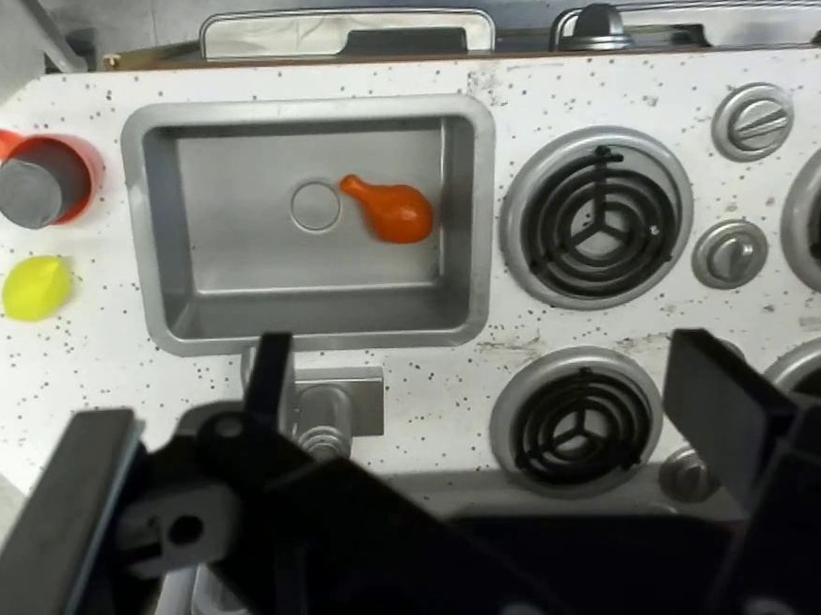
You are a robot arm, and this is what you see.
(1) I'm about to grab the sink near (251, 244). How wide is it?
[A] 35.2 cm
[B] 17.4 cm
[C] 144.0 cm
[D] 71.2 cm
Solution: [B] 17.4 cm
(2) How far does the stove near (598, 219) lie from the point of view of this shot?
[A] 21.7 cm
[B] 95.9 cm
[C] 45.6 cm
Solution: [C] 45.6 cm
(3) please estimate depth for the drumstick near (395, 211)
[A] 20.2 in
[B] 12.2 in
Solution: [A] 20.2 in
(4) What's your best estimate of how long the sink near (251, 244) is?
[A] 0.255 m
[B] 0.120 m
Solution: [A] 0.255 m
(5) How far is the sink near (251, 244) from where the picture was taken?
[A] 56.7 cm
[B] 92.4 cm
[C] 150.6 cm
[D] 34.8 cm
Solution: [A] 56.7 cm
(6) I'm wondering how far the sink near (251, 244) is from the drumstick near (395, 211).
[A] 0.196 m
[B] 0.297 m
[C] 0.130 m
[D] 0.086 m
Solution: [C] 0.130 m
